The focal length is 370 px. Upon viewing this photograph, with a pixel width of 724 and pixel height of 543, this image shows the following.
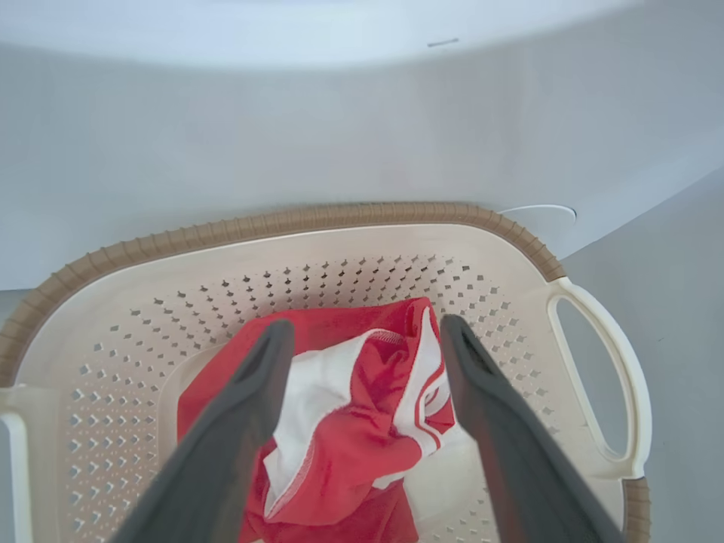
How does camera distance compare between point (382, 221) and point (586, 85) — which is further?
point (382, 221)

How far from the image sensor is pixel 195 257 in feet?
0.597

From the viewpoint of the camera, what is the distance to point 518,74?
120mm

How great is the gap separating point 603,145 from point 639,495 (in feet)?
0.544

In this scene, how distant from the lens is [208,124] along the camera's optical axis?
12.2cm

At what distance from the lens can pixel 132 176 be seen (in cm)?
13.7

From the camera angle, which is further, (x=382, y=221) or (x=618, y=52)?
(x=382, y=221)

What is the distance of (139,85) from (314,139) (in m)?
0.057

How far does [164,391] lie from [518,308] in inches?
9.45

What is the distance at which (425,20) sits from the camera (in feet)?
0.338

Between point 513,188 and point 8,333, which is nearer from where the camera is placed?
point 8,333

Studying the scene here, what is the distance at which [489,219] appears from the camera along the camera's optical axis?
0.197 m

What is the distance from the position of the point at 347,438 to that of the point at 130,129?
152 millimetres

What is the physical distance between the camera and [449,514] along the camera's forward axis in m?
0.254

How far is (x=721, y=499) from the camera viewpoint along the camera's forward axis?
30.5 cm

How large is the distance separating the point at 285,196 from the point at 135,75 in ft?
0.237

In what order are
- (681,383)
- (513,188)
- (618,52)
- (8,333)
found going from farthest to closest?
(681,383) → (513,188) → (8,333) → (618,52)

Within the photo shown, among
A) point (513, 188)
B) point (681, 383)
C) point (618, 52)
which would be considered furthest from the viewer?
point (681, 383)

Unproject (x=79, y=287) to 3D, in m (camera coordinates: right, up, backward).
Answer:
(-0.127, -0.007, -0.167)

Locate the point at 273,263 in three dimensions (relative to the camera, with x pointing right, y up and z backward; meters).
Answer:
(-0.049, 0.004, -0.205)

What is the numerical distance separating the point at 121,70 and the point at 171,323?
5.94 inches

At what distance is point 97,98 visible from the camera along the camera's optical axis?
10.8 centimetres

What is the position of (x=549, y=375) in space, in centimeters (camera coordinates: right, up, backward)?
(10.5, -5.9, -20.2)
